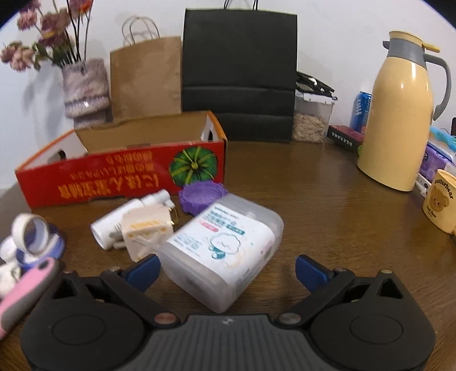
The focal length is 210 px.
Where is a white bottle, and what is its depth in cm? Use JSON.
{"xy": [105, 229], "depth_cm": 17.7}
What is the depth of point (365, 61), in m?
0.447
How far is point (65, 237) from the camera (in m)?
0.196
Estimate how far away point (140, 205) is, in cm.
21.0
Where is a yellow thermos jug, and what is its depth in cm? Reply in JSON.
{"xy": [390, 165], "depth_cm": 30.3}
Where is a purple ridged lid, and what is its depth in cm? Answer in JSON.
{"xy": [197, 196], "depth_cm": 23.4}
